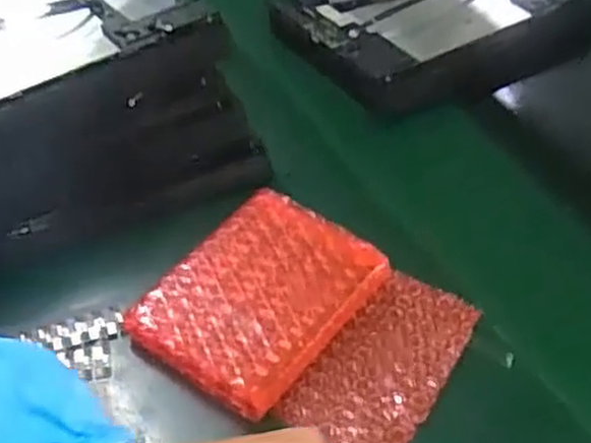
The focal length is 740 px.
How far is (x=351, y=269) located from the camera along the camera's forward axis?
404mm

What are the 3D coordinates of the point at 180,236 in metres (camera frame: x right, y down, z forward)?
(-0.074, 0.010, 0.476)

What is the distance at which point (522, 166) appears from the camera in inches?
25.44

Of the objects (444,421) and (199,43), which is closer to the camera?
(444,421)

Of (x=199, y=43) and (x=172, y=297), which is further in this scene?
(x=199, y=43)

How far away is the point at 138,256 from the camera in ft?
1.531

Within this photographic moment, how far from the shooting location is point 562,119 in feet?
2.087

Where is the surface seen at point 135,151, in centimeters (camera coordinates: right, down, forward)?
(-9.6, -4.0, 45.0)

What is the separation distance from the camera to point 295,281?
397mm

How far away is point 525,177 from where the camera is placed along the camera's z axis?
25.64 inches

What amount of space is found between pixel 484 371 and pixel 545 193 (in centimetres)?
31.4

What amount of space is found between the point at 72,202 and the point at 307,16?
0.865 feet

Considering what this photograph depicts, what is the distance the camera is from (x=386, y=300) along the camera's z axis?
1.375ft

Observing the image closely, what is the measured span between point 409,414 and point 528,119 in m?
0.340

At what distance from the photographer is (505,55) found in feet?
1.998

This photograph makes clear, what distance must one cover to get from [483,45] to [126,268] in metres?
0.335

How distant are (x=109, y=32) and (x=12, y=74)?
0.070 meters

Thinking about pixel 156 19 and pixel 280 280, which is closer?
pixel 280 280

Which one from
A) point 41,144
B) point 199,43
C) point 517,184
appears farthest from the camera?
point 517,184

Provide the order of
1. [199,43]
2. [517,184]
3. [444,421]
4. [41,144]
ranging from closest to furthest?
[444,421]
[41,144]
[199,43]
[517,184]

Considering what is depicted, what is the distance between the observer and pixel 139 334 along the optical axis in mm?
383

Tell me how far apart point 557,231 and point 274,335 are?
392 mm

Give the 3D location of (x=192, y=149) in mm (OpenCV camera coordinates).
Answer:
(-65, -43, 474)
